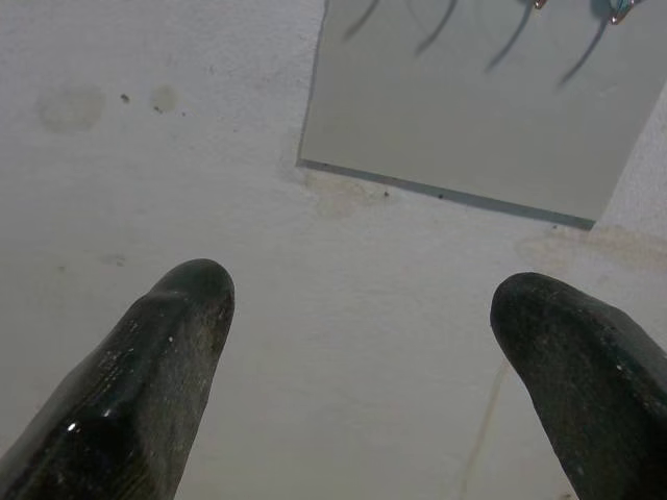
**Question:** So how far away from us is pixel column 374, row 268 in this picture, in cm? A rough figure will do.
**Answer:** about 46 cm

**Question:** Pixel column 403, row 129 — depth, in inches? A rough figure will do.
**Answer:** about 16 in

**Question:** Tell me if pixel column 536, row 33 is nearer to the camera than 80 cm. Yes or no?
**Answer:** yes

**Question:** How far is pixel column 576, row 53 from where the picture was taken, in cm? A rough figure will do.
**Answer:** about 36 cm

